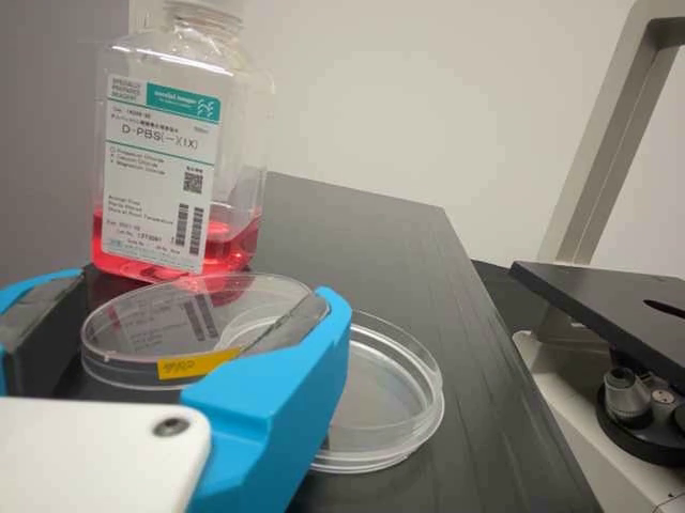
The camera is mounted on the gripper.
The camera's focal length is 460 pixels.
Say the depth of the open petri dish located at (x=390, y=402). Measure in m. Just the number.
0.194
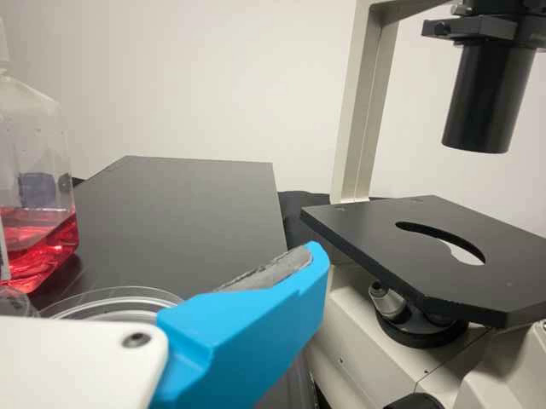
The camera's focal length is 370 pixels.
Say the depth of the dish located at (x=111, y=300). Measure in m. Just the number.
0.227
